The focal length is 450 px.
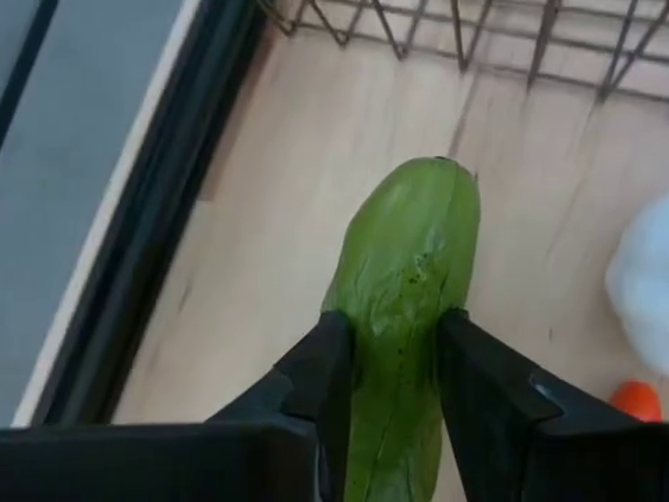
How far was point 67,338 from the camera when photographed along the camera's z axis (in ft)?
0.594

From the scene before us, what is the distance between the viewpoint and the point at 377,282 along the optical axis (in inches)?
4.03

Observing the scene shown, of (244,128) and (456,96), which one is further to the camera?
(244,128)

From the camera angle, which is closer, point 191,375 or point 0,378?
point 191,375

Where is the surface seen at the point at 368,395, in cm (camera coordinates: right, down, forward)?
(0.8, 3.2, 10.0)

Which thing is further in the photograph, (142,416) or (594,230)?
(142,416)

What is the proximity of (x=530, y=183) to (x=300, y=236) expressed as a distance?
89mm

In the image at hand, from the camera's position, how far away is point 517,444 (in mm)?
61

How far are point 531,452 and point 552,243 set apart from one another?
114 millimetres

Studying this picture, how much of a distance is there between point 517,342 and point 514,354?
0.269ft

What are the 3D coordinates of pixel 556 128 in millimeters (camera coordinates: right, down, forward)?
(82, -45, 163)

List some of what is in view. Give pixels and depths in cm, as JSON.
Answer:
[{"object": "green cucumber", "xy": [400, 301], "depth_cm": 10.0}]

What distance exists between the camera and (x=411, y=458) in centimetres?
10.3

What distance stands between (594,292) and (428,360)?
0.272 feet

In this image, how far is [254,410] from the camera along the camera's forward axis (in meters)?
0.061

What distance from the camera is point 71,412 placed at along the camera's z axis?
178mm

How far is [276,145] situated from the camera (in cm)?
19.2

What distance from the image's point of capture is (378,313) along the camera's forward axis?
0.101 metres
